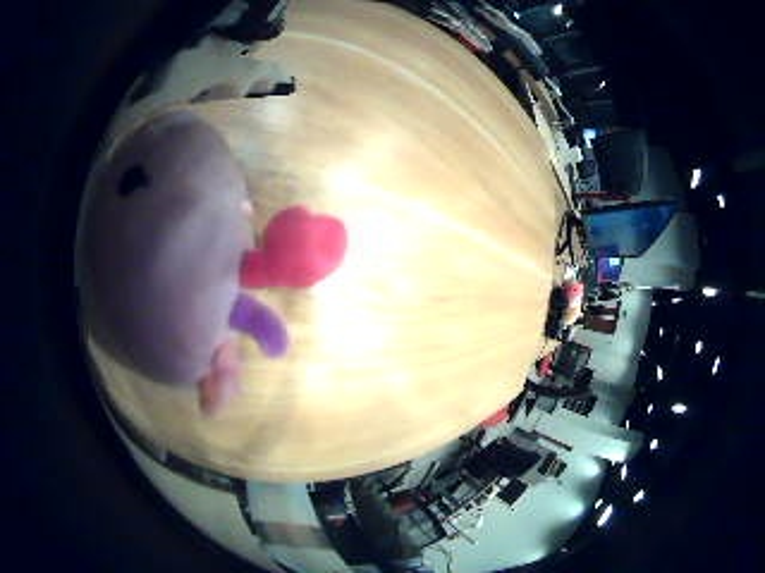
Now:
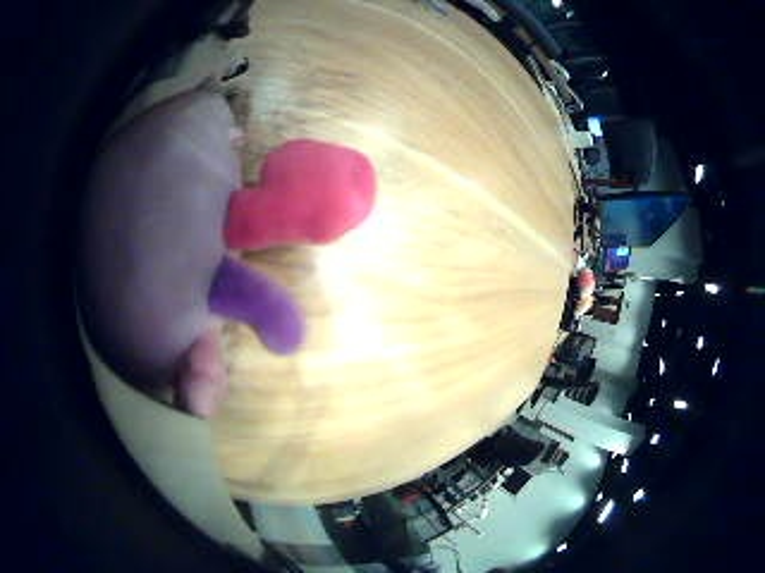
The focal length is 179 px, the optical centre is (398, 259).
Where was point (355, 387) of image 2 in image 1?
[348, 353]
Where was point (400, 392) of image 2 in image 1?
[380, 363]
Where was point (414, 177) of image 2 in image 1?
[391, 214]
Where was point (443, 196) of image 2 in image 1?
[412, 226]
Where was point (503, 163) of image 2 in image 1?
[467, 194]
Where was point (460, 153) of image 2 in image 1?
[427, 193]
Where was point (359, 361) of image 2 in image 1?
[352, 333]
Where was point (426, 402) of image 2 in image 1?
[402, 377]
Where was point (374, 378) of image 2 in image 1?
[361, 348]
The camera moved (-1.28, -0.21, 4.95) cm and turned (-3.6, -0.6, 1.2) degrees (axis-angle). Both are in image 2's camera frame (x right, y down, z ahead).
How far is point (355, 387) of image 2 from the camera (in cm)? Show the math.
In image 1: (348, 353)
Lens distortion: too large to triangulate
Estimated depth ≈ 7.9 cm
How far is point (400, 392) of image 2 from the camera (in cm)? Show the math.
In image 1: (380, 363)
Lens distortion: too large to triangulate
Estimated depth ≈ 9.4 cm
